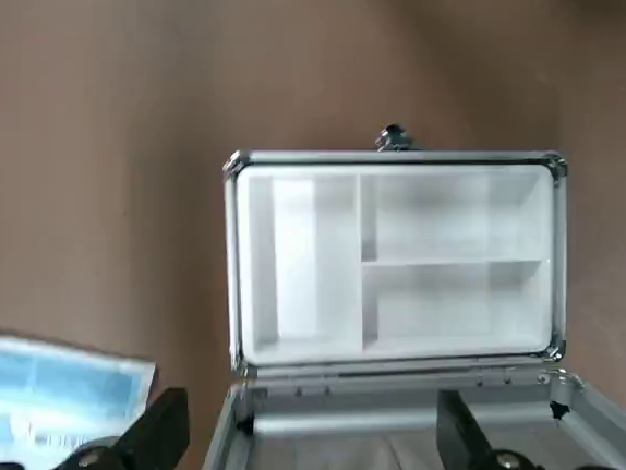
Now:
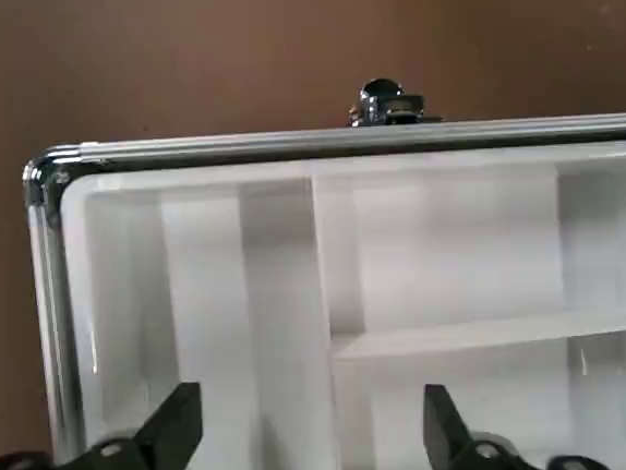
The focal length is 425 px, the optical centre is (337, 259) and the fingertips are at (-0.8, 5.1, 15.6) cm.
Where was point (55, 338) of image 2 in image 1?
[233, 257]
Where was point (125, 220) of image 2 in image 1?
[264, 191]
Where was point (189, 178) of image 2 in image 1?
[293, 170]
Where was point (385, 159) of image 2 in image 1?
[393, 167]
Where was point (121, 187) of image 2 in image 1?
[263, 174]
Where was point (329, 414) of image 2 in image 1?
[358, 298]
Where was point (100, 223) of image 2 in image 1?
[254, 192]
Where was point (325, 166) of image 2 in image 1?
[362, 169]
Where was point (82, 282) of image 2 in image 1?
[245, 224]
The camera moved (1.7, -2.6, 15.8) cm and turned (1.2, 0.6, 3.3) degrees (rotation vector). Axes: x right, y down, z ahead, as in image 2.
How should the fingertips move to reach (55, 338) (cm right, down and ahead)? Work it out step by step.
Same point in image 1: (233, 257)
Lens distortion: small
With the camera's turn undone = (233, 257) rotated by (-1.2, -0.6, -3.3) degrees = (229, 272)
Shift in x = 229 - 55 = 174 px
Pixels from centre = 229 - 337 = -108 px
Depth = (focal length × move right - pixels from centre × move ahead) / shift = (425 × 1.7 - (-108) × 15.8) / 174 = (722.5 - (-1706.4)) / 174 = 2428.9 / 174 = 14.0 cm
Right of the camera = (x - centre x) × depth / focal length = (55 - 337) × 14.0 / 425 = -9.3 cm
Down from the camera = (y - centre y) × depth / focal length = (338 - 259) × 14.0 / 425 = 2.6 cm
Offset = (right, down, depth) - fingertips = (-9.3, 2.6, 14.0) - (-0.8, 5.1, 15.6) = (-8.5, -2.5, -1.6) cm
Between the fingers? no
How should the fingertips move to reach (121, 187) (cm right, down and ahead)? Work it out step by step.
Same point in image 1: (263, 174)
Lens distortion: small
With the camera's turn undone = (263, 174) rotated by (-1.2, -0.6, -3.3) degrees = (254, 188)
Shift in x = 254 - 121 = 133 px
Pixels from centre = 254 - 337 = -83 px
Depth = (focal length × move right - pixels from centre × move ahead) / shift = (425 × 1.7 - (-83) × 15.8) / 133 = (722.5 - (-1311.4)) / 133 = 2033.9 / 133 = 15.3 cm
Right of the camera = (x - centre x) × depth / focal length = (121 - 337) × 15.3 / 425 = -7.8 cm
Down from the camera = (y - centre y) × depth / focal length = (187 - 259) × 15.3 / 425 = -2.6 cm
Offset = (right, down, depth) - fingertips = (-7.8, -2.6, 15.3) - (-0.8, 5.1, 15.6) = (-7.0, -7.7, -0.3) cm
Between the fingers? no
